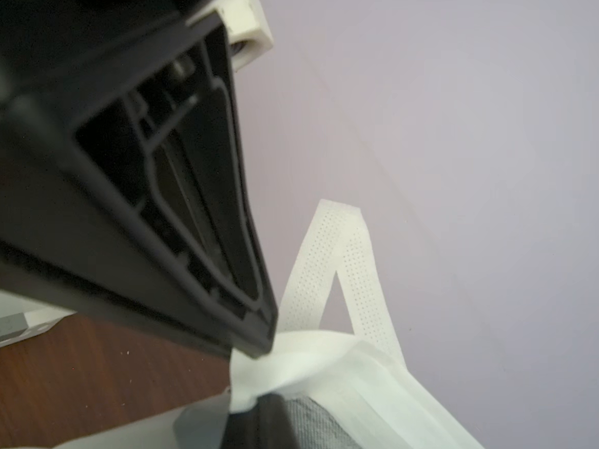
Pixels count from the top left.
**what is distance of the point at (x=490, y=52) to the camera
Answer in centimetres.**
45.1 cm.

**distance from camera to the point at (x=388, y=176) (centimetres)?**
50.0 cm.

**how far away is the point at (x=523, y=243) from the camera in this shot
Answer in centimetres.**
46.4 cm.

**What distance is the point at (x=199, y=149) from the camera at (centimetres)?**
9.8 cm.

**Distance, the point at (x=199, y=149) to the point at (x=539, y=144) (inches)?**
18.2 in.

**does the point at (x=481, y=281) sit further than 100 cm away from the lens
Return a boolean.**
False

